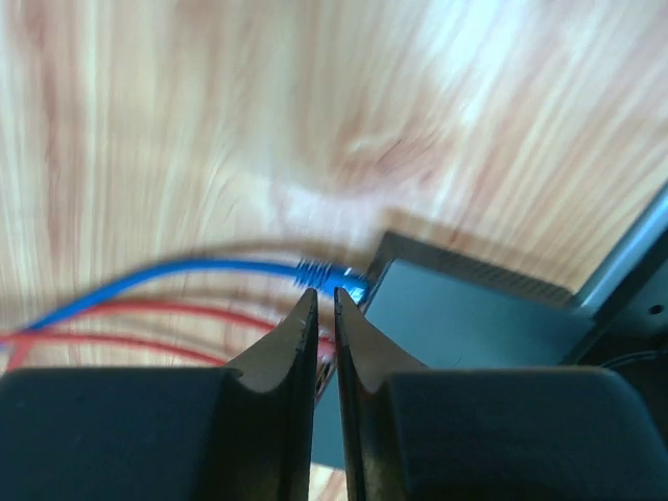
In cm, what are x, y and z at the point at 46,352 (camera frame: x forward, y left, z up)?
(23.9, 17.0, -6.2)

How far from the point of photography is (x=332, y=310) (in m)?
0.213

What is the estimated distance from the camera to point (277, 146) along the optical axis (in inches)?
6.58

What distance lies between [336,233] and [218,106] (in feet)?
0.242

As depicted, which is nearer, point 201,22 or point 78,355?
point 201,22

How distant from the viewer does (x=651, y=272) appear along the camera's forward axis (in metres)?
0.186

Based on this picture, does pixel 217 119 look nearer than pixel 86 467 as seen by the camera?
No

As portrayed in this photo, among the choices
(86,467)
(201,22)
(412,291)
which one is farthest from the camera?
(412,291)

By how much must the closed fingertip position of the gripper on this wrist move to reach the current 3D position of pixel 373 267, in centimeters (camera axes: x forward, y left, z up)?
(4.1, -2.2, 1.1)

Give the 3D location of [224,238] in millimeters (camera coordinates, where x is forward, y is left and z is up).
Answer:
(192, 50, 5)

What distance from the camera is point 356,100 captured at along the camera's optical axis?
0.156 m

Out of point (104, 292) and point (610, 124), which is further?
point (104, 292)

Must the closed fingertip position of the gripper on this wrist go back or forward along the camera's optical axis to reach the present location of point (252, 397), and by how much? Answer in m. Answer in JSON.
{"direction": "back", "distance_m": 0.108}

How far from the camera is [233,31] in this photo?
0.145 meters

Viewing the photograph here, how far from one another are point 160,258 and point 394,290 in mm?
115

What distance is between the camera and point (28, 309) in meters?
0.222

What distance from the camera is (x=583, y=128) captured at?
0.516 ft

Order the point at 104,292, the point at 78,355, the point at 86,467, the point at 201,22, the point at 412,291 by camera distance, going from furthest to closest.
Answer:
the point at 78,355
the point at 104,292
the point at 412,291
the point at 201,22
the point at 86,467

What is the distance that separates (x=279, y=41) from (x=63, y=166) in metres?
0.111

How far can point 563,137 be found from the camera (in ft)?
0.524

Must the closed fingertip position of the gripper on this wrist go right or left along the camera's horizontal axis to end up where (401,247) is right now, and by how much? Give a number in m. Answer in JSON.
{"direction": "right", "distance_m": 0.033}

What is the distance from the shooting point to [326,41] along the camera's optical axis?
0.478 ft

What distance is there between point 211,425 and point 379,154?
0.147m

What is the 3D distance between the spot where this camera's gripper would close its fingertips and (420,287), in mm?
45

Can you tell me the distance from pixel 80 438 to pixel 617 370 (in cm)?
23.6

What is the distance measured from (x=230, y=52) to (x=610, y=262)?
191 millimetres

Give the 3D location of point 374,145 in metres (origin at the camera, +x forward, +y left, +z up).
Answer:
(0.165, -0.018, 0.042)
